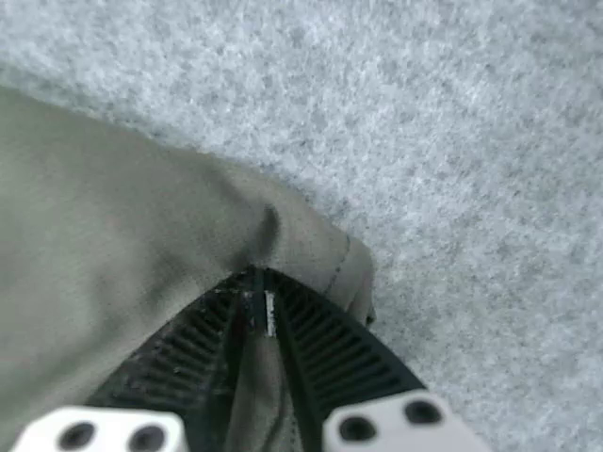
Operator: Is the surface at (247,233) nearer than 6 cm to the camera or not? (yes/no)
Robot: no
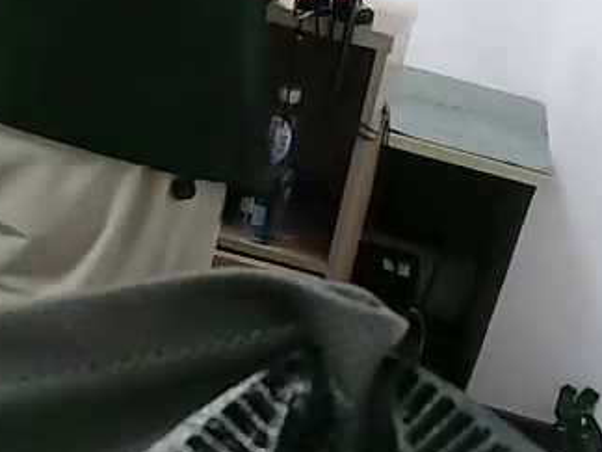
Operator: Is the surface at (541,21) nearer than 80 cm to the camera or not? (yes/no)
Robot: no
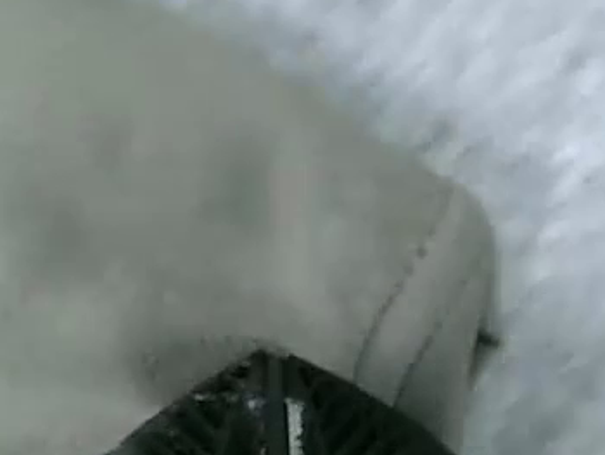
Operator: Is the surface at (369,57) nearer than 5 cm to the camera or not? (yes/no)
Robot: no
